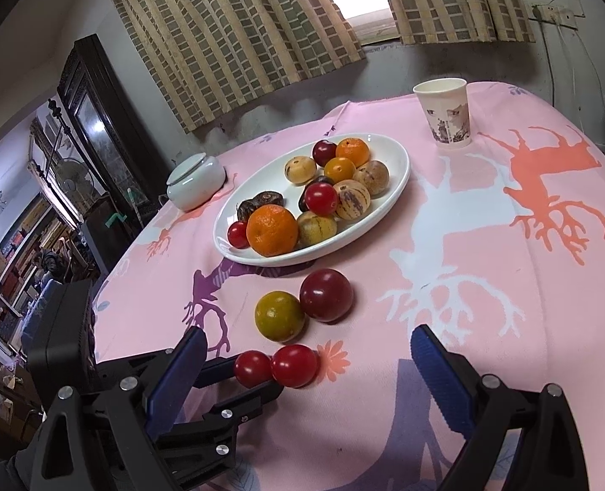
Prompt: Q: distance between the surface at (360, 258) and the surface at (463, 127)?
Response: 21.9 cm

Prompt: Q: distance between the surface at (144, 84) and the surface at (454, 250)?
Response: 160.8 cm

Prompt: Q: distance between the surface at (442, 394) and the surface at (285, 50)?
Response: 93.0 cm

Prompt: Which one is less deep in the scene, the surface at (360, 258) or the surface at (144, 84)?
Response: The surface at (360, 258)

Prompt: How far does the camera sit from the surface at (454, 250)?
Response: 18.2 cm

Prompt: what is distance of the surface at (285, 50) to the camera
Response: 67.6 cm

